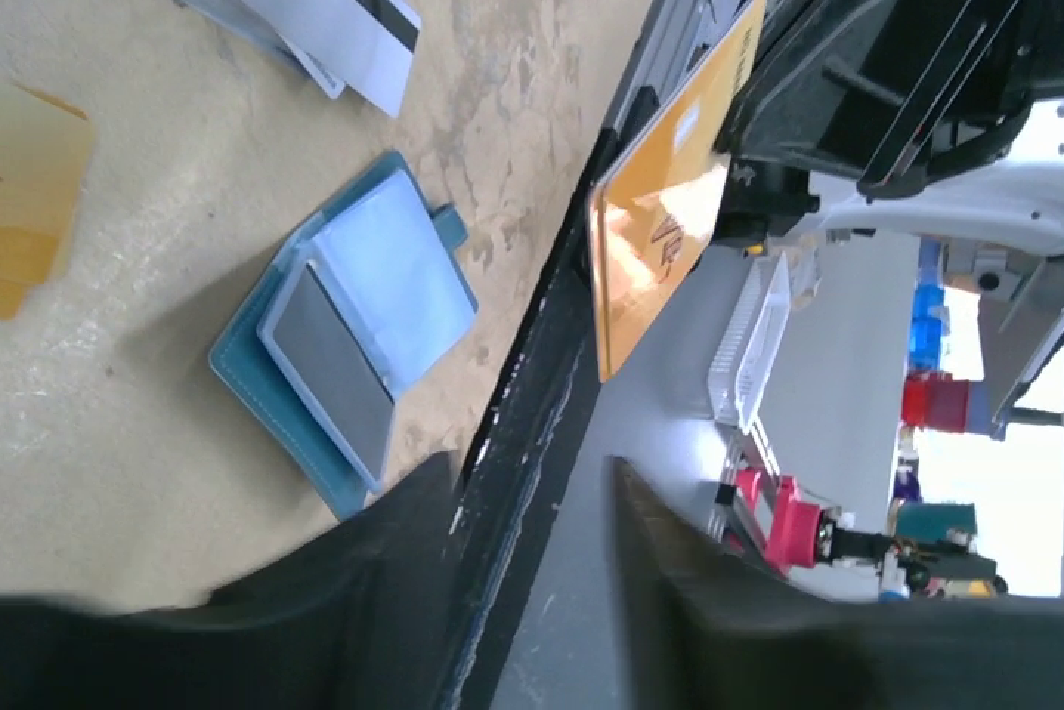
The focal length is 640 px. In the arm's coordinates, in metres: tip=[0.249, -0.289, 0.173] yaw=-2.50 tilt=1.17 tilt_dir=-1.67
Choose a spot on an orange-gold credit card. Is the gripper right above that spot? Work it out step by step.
Orange-gold credit card: at (655, 198)
Spot straight below the gripper: (164, 399)
Error right in the picture ≈ -0.005 m, after correcting for the viewing angle (in raw pixels, the point is right of the landing spot)
Error up in the picture ≈ 0.057 m
Picture right, in the arm's axes = (cos(yaw), sin(yaw)) = (cos(-2.50), sin(-2.50)) = (-0.801, -0.598)
Picture up, in the arm's axes = (-sin(yaw), cos(yaw)) = (0.598, -0.801)
Move = error right × picture right + error up × picture up = -0.005 × (-0.801, -0.598) + 0.057 × (0.598, -0.801) = (0.038, -0.043) m
Target = tip + move = (0.249, -0.289) + (0.038, -0.043) = (0.287, -0.332) m
Length of the move = √(0.038² + (-0.043)²) = 0.057 m
Lined up (within 0.02 m)? 0.057 ≥ 0.02, so no
